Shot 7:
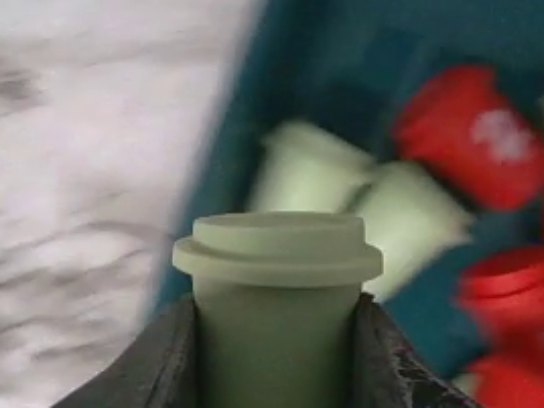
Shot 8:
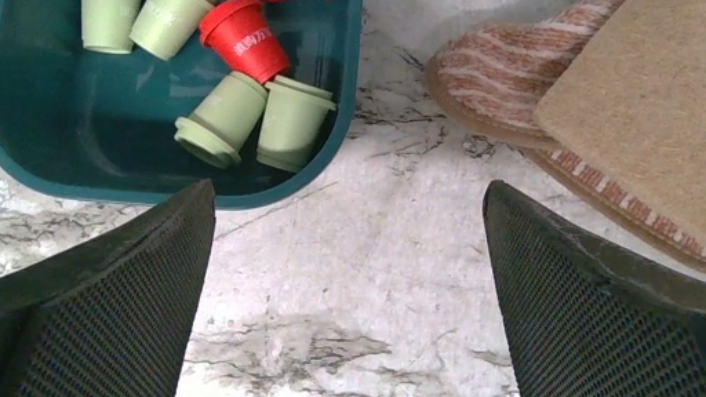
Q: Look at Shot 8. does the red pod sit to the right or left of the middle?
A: left
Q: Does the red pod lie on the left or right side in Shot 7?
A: right
